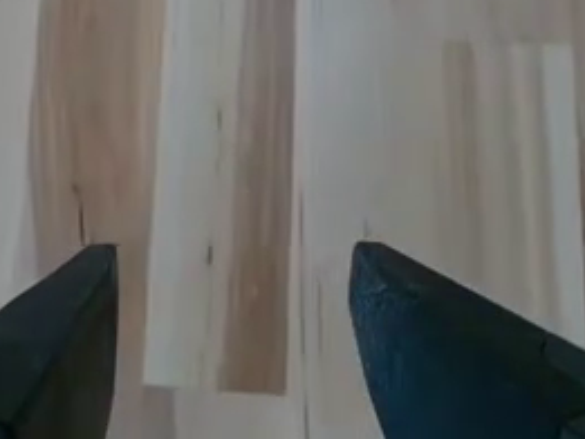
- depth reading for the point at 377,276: 3.9 inches
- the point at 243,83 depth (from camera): 9.4 inches
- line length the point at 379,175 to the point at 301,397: 2.9 inches
